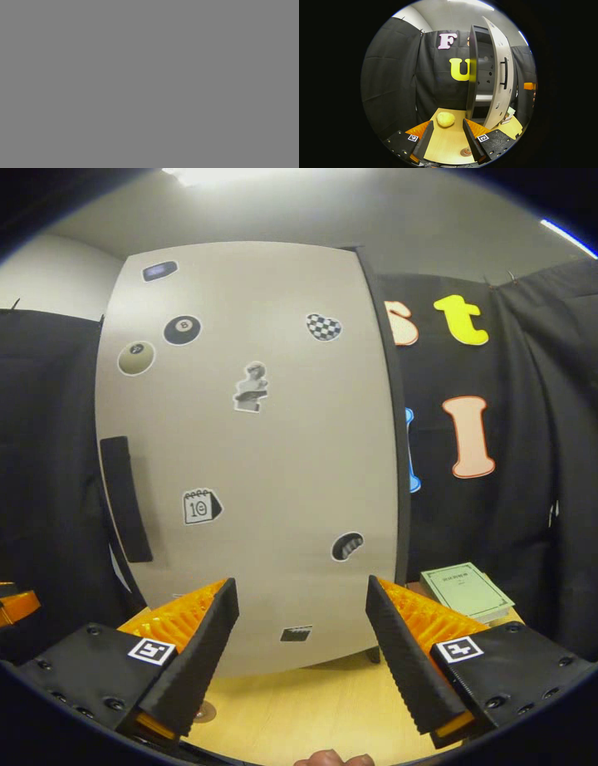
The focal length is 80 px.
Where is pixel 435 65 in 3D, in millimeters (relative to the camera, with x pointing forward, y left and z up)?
(950, 171, 303)

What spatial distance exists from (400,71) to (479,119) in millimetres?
1036

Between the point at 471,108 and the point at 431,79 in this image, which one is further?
the point at 431,79

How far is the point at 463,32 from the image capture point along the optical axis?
827 mm

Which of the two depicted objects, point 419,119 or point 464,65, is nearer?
point 464,65

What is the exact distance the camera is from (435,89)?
3.317 feet

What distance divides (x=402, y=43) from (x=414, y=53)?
0.929 ft

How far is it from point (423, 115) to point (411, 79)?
0.728 meters

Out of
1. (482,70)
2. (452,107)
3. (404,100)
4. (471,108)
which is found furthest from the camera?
(452,107)

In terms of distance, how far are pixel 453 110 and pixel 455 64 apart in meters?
0.713

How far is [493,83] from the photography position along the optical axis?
0.718 m

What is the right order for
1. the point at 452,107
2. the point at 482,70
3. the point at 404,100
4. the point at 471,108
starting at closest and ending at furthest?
the point at 471,108 < the point at 482,70 < the point at 404,100 < the point at 452,107

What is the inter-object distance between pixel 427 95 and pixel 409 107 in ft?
1.184

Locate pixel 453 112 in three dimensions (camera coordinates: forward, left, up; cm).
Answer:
(92.1, -7.8, -41.0)

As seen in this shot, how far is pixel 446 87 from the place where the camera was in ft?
3.240

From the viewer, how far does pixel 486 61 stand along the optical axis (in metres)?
0.693

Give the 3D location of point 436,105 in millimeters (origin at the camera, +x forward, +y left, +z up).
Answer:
(1068, 171, -349)

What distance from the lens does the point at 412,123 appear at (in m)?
0.980

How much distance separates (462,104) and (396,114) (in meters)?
0.903

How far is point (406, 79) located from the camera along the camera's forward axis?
89.5 cm

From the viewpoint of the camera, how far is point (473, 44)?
466 millimetres

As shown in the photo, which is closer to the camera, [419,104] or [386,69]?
[386,69]

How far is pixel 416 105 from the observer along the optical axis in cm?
110.9
